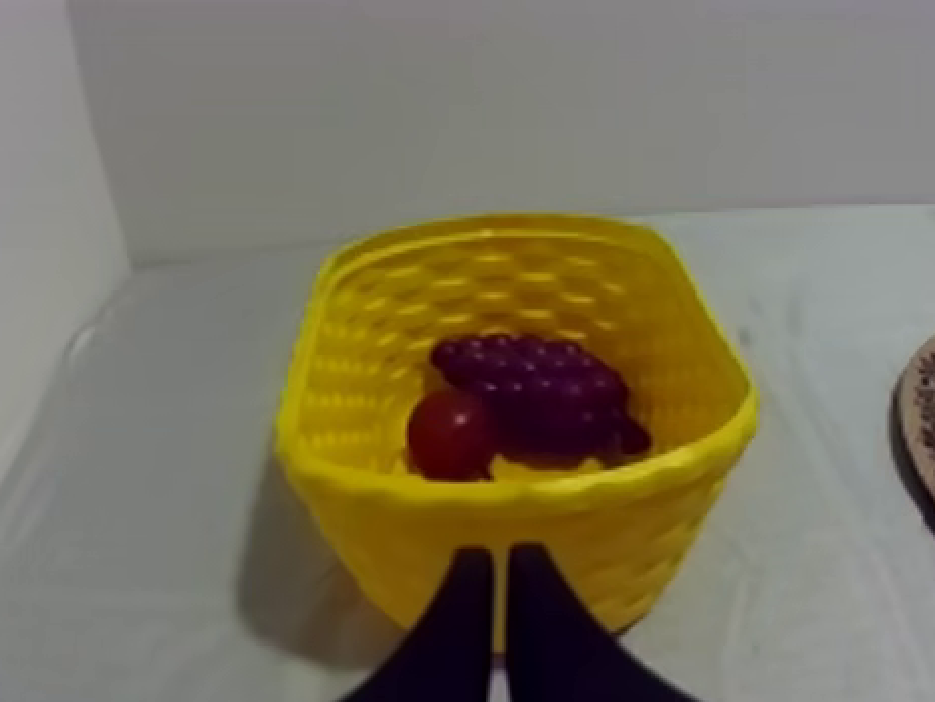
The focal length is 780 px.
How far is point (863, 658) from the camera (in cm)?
29.3
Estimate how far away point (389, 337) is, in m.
0.437
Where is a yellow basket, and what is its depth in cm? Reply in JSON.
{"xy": [410, 529], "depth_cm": 25.9}
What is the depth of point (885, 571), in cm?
32.7
